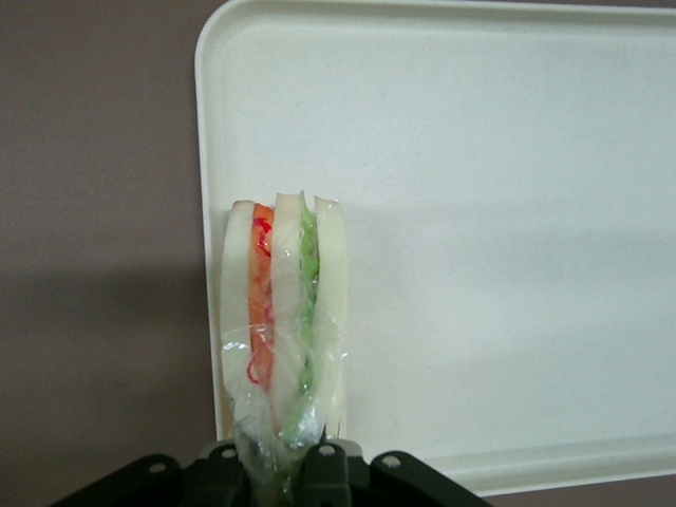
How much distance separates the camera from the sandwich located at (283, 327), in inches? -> 5.5 inches
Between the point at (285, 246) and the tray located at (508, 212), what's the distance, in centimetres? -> 14.5 centimetres
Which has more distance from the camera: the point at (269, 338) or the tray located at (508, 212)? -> The tray located at (508, 212)
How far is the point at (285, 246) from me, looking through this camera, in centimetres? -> 15.6 centimetres
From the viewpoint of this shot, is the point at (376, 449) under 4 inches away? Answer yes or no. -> No
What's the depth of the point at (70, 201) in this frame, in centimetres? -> 20.6 centimetres
